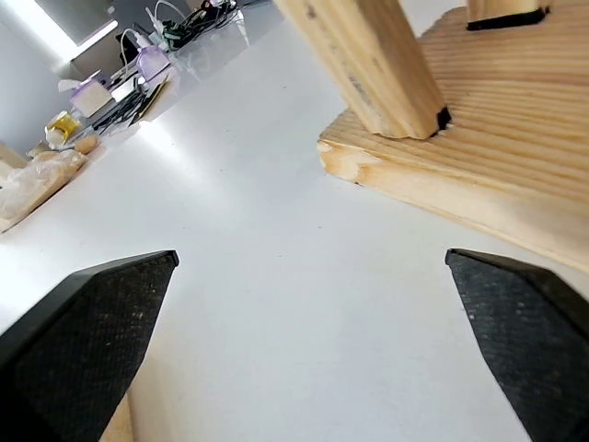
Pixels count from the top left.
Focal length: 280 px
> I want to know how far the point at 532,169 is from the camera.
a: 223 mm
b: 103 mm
b: 103 mm
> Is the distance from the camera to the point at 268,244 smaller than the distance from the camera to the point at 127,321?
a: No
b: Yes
a: No
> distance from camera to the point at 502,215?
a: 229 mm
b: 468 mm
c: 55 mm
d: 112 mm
d: 112 mm
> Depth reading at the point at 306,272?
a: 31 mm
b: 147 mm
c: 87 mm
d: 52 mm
b: 147 mm
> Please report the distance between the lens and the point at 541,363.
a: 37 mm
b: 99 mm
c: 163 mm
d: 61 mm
d: 61 mm
